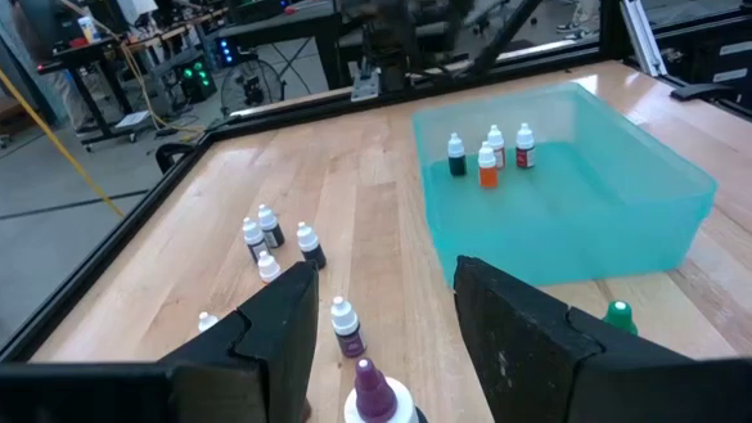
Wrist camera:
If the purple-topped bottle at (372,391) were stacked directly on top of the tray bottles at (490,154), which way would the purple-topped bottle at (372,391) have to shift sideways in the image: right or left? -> Right
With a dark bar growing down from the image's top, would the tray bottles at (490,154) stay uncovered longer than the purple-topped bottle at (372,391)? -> No
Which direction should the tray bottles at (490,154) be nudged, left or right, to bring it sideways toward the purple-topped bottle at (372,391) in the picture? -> Left
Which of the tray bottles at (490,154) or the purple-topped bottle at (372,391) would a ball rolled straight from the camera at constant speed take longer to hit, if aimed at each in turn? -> The tray bottles
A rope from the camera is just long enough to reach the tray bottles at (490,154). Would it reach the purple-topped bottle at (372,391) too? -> Yes
